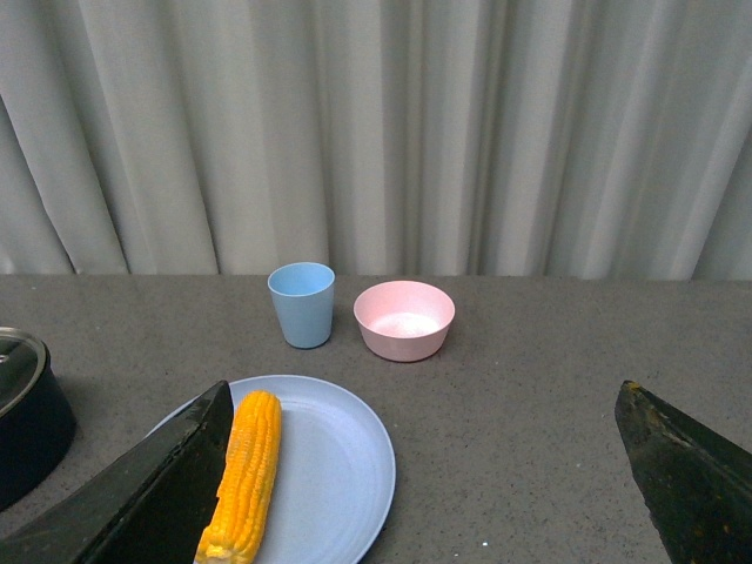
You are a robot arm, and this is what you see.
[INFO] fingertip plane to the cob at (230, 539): 11 centimetres
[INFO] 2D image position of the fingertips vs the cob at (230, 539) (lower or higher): Higher
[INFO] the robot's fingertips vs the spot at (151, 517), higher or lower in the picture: Higher
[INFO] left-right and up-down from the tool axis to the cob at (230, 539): Left: 11 centimetres and down: 23 centimetres
